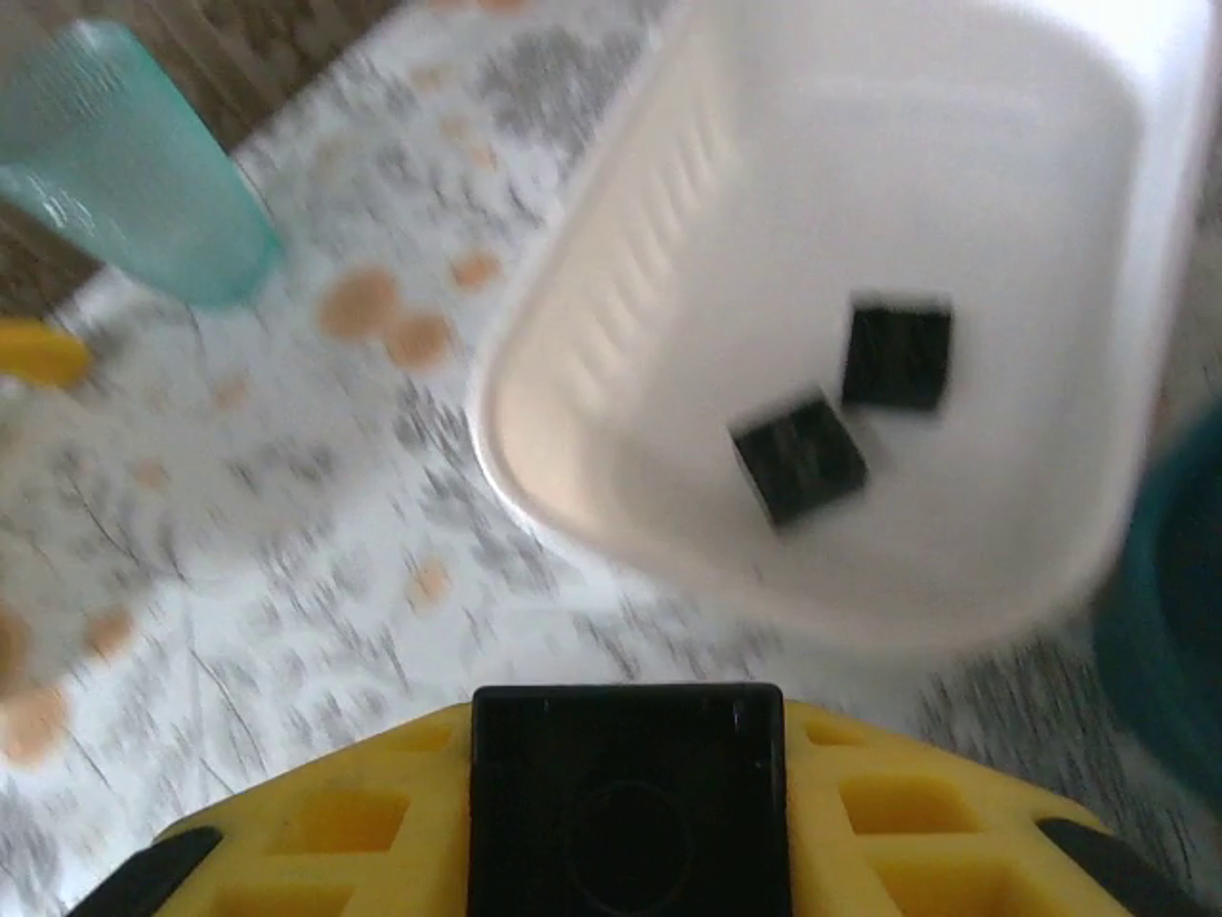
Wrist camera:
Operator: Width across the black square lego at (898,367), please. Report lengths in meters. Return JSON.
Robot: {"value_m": 0.030}
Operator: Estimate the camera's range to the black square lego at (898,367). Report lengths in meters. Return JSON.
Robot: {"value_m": 0.230}
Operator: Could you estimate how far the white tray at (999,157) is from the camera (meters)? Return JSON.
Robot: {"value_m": 0.274}
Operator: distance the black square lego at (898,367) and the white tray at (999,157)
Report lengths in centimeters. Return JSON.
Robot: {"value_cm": 10.9}
